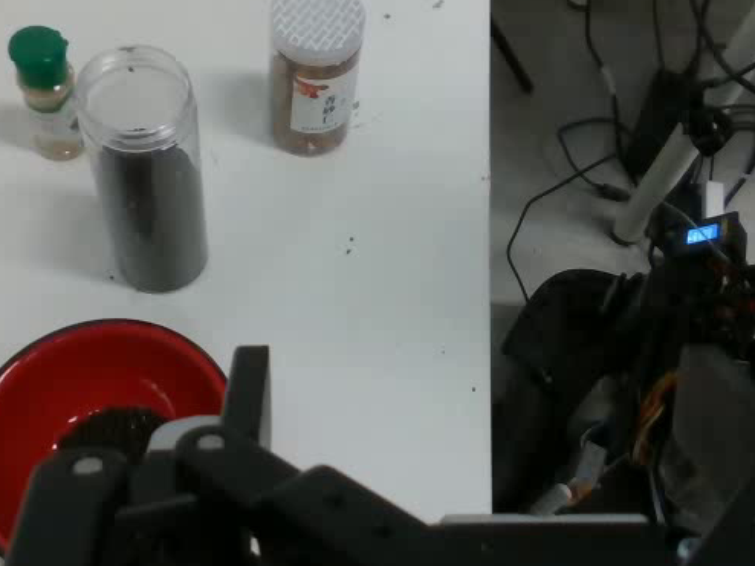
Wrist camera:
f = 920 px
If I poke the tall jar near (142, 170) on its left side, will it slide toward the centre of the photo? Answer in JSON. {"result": "yes"}
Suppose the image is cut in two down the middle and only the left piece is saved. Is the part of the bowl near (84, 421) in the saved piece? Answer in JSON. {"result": "yes"}
